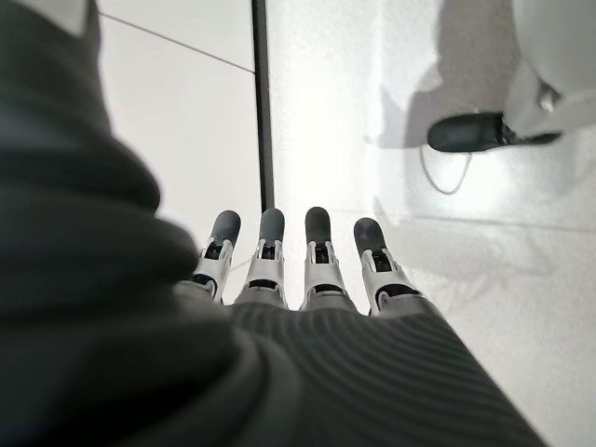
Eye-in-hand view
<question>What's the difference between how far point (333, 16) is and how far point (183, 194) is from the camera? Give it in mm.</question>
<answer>roughly 109 mm</answer>
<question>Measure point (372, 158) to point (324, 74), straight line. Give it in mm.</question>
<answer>roughly 201 mm</answer>
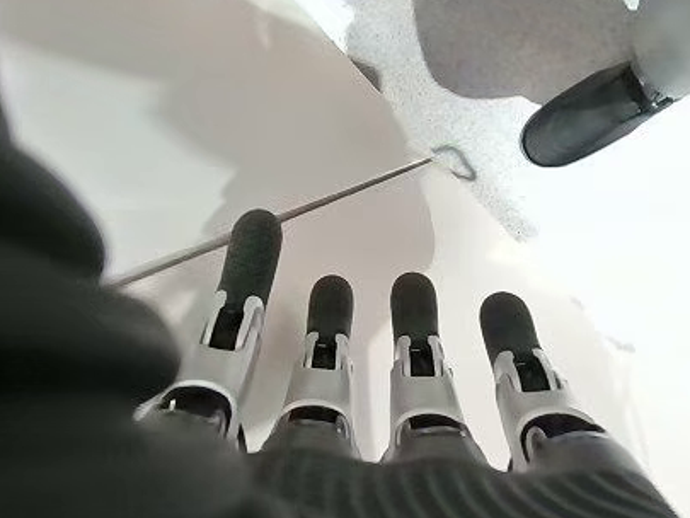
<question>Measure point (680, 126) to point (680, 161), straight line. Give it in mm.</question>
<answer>roughly 30 mm</answer>
